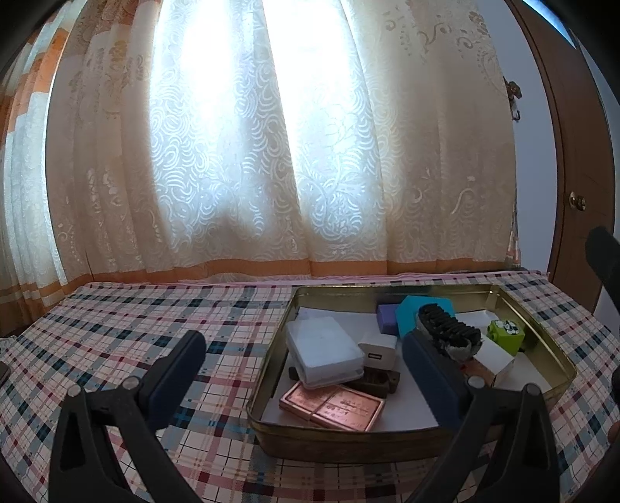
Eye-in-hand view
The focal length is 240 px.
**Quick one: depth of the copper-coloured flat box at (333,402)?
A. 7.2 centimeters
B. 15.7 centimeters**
B.

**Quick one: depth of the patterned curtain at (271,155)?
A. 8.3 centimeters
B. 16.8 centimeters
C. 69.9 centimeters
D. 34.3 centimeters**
D.

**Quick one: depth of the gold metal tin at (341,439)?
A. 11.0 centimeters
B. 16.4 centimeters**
A.

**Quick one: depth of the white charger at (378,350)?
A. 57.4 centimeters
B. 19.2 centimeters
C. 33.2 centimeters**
B.

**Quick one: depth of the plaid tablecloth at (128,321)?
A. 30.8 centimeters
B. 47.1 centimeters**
A.

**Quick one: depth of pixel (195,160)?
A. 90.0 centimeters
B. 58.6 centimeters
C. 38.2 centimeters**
C.

